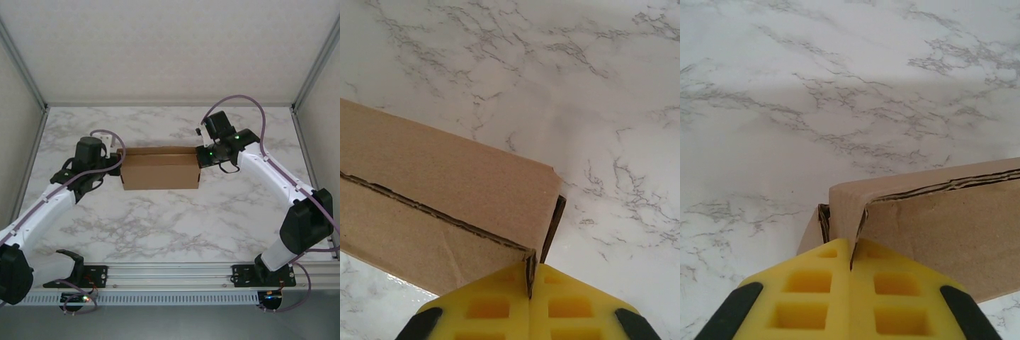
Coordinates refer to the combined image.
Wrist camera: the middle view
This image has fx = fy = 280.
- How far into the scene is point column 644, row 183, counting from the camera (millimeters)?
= 240
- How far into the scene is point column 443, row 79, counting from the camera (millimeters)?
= 287
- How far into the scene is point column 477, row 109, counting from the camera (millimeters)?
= 277
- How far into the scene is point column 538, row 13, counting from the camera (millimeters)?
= 270
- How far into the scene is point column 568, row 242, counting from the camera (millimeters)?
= 251
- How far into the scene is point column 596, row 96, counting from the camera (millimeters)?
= 253
